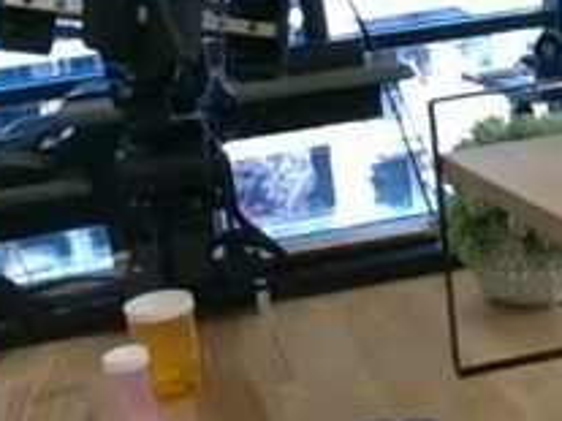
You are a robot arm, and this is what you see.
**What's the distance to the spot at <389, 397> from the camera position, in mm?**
548 mm

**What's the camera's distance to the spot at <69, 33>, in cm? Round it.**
57 cm

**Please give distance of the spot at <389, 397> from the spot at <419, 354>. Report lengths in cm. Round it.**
7 cm

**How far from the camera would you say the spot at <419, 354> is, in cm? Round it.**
61 cm

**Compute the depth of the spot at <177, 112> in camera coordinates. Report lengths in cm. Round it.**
72 cm

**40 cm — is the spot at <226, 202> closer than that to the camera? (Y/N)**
N

